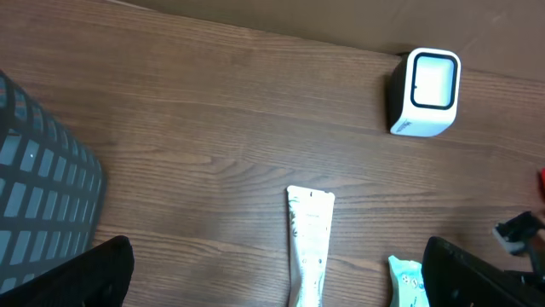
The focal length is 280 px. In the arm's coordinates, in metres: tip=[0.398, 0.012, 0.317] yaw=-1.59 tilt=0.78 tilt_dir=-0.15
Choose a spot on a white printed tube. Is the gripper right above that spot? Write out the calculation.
White printed tube: pixel (311, 201)
Spot straight below the gripper: (244, 245)
Gap right in the picture ~ 0.098 m
Gap up in the picture ~ 0.065 m
Picture right, in the arm's axes = (cos(yaw), sin(yaw)) = (cos(-1.59), sin(-1.59)) = (-0.019, -1.000)
Picture up, in the arm's axes = (-sin(yaw), cos(yaw)) = (1.000, -0.019)
Move = gap right * picture right + gap up * picture up = 0.098 * (-0.019, -1.000) + 0.065 * (1.000, -0.019) = (0.063, -0.099) m
New position = tip + move = (0.398, 0.012) + (0.063, -0.099) = (0.461, -0.087) m
Length of the move = sqrt(0.063**2 + (-0.099)**2) = 0.117 m
Lined up (within 0.02 m)? 0.117 >= 0.02, so no
